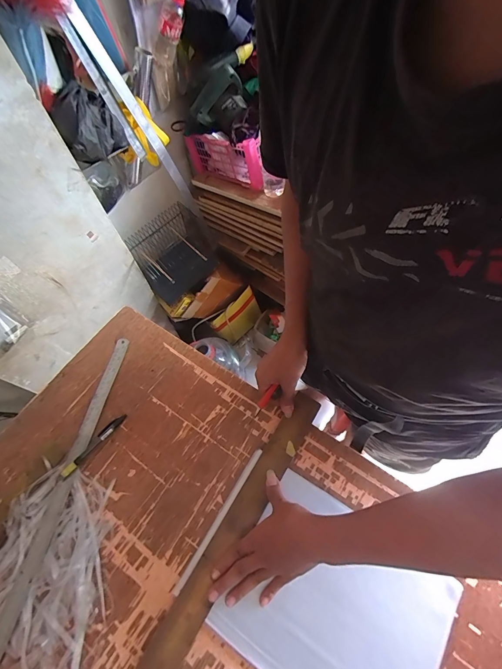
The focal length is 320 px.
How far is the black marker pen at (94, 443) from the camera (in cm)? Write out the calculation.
Opposite edges: (61, 476), (125, 414)
Physical span across the line of sight ≈ 15.3 cm
Span in the image = √((125 - 61)² + (476 - 414)²) = 89 px
Depth = focal length · physical span / span in the image = 320 · 15.3 / 89 = 55.0 cm
